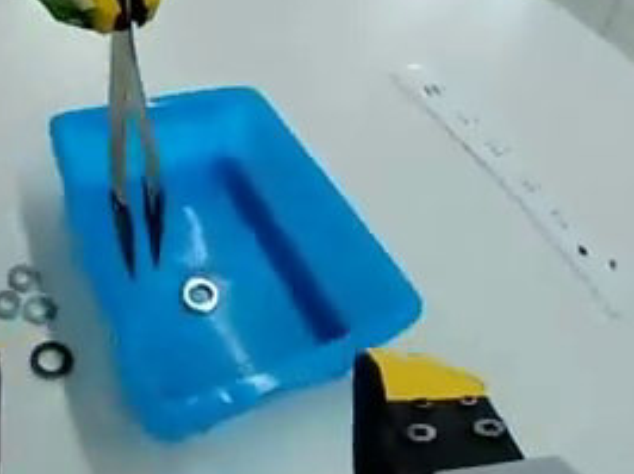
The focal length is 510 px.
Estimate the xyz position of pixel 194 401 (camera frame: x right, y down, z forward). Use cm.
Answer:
(-3.8, 5.6, 16.0)

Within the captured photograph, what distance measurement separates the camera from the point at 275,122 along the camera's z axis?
0.271 m

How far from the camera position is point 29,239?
233 mm

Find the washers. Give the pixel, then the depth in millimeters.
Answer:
[15, 301], 209 millimeters

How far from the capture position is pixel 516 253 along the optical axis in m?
0.335

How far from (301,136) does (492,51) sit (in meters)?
0.345

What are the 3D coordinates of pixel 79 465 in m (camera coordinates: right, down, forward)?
(-0.088, 0.099, 0.176)

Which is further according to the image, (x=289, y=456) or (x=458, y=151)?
(x=458, y=151)

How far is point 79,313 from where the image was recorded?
0.219m

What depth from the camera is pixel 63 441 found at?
0.179m

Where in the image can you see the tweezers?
(125, 153)

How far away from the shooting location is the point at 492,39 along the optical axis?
1.932 feet

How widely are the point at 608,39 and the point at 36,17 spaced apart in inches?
97.73

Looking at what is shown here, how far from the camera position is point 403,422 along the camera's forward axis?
0.294 ft

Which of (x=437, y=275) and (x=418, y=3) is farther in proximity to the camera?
(x=418, y=3)

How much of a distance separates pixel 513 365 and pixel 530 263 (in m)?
0.087

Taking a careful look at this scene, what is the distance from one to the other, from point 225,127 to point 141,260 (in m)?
0.097

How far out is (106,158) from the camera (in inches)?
10.07

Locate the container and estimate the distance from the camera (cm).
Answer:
(287,239), 27.6 cm
